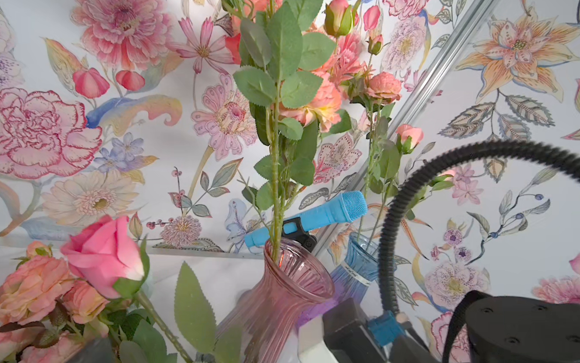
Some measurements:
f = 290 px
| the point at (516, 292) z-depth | 0.65 meters |
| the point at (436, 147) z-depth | 0.80 meters |
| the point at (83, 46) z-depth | 0.35 meters |
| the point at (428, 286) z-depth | 0.75 meters |
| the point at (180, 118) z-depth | 0.47 meters |
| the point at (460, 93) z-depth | 0.80 meters |
